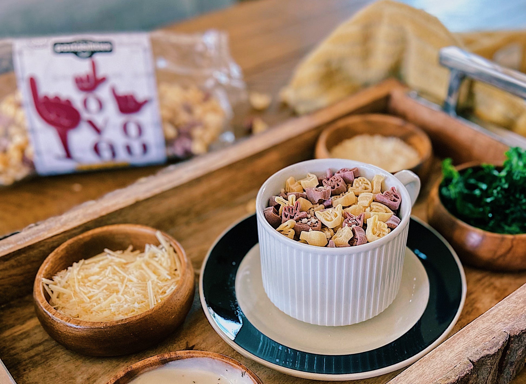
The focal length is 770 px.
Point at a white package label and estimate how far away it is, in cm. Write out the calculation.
Location: (90, 101)
Opposite edges: (14, 41), (165, 160)
Apparent size = √((165 - 14)² + (160 - 41)²) = 192 px
True size ≈ 16.3 cm
Distance = focal length × true size / apparent size = 770 × 16.3 / 192 = 65.4 cm
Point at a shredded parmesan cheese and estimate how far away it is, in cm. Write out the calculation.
Location: (116, 282)
Opposite edges: (49, 300), (180, 266)
Apparent size = √((180 - 49)² + (300 - 266)²) = 135 px
True size ≈ 8.9 cm
Distance = focal length × true size / apparent size = 770 × 8.9 / 135 = 50.8 cm
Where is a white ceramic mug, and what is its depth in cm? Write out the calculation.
Location: (333, 267)
Opposite edges: (285, 313), (407, 171)
Apparent size = √((407 - 285)² + (313 - 171)²) = 187 px
True size ≈ 11.5 cm
Distance = focal length × true size / apparent size = 770 × 11.5 / 187 = 47.4 cm
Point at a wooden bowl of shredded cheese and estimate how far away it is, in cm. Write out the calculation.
Location: (113, 290)
Opposite edges: (36, 307), (192, 271)
Apparent size = √((192 - 36)² + (307 - 271)²) = 160 px
True size ≈ 10.4 cm
Distance = focal length × true size / apparent size = 770 × 10.4 / 160 = 50.0 cm
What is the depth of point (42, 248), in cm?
52.9
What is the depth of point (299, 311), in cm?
48.4
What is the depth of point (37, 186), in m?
0.670
